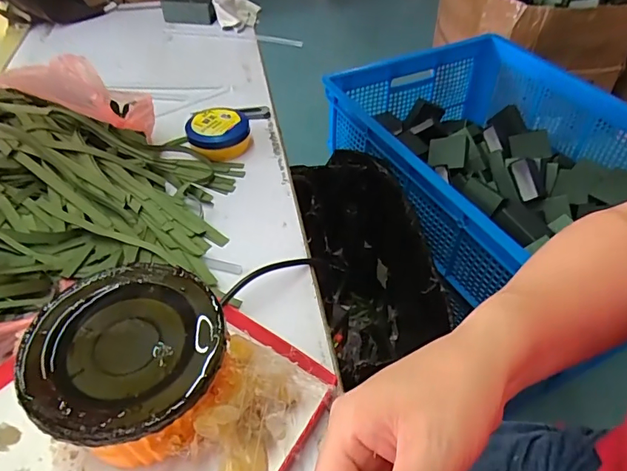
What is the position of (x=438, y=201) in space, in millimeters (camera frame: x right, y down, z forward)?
(241, -65, 890)

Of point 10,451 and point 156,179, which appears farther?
point 156,179

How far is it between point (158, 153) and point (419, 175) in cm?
53.6

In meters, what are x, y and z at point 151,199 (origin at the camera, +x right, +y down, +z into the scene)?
(-0.158, -0.035, 0.449)

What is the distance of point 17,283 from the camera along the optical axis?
1.247 feet

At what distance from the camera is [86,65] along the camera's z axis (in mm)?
421

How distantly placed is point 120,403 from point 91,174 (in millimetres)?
280

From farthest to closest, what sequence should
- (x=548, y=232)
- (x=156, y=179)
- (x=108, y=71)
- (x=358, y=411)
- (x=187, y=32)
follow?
1. (x=548, y=232)
2. (x=187, y=32)
3. (x=108, y=71)
4. (x=156, y=179)
5. (x=358, y=411)

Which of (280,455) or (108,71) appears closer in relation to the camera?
(280,455)

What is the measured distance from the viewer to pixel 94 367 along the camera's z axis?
0.883ft

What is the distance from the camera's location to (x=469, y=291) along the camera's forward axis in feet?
2.933

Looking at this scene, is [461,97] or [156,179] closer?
[156,179]

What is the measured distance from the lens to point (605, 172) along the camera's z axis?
105.0 centimetres

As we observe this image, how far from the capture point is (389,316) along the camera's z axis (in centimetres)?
104.2

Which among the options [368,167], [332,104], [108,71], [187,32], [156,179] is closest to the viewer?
[156,179]

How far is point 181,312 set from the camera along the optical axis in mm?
294

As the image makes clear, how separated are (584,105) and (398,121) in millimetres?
460

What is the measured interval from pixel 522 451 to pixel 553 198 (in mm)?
721

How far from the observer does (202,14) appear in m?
0.801

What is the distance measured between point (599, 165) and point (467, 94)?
0.444 m

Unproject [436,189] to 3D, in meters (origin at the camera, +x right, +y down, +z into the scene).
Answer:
(0.233, -0.087, 0.874)

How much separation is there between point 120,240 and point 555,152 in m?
1.101

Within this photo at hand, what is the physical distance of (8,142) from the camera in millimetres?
472
